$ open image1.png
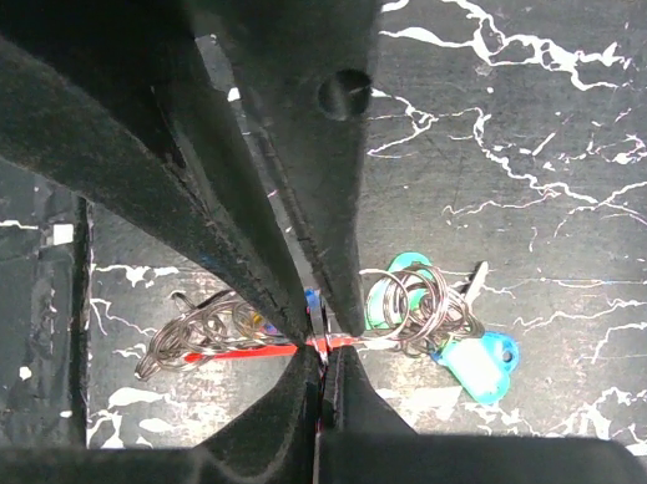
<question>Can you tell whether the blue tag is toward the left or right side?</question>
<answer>right</answer>
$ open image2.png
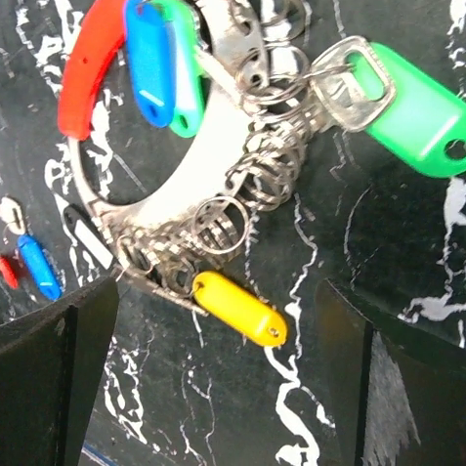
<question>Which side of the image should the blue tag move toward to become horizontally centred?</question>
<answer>right</answer>
